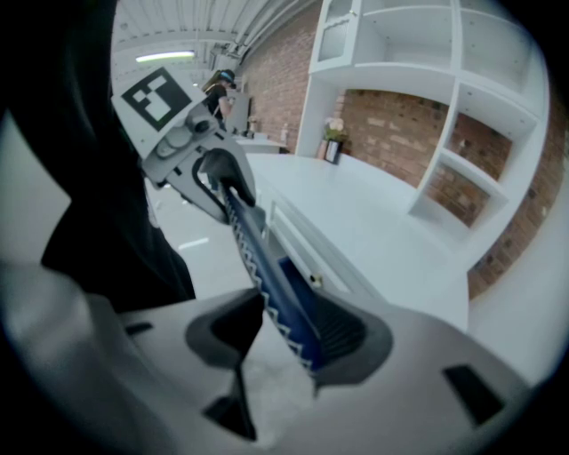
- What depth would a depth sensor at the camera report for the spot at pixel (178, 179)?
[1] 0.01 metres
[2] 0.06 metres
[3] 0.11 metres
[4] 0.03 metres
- 3
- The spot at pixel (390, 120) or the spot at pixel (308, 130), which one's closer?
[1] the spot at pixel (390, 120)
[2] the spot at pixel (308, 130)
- 1
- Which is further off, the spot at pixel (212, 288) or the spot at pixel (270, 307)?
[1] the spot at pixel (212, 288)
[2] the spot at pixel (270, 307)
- 1
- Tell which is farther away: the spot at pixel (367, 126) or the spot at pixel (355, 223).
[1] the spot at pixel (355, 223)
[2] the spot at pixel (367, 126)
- 2
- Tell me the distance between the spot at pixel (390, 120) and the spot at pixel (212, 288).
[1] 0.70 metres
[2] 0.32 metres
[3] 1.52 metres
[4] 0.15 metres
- 3
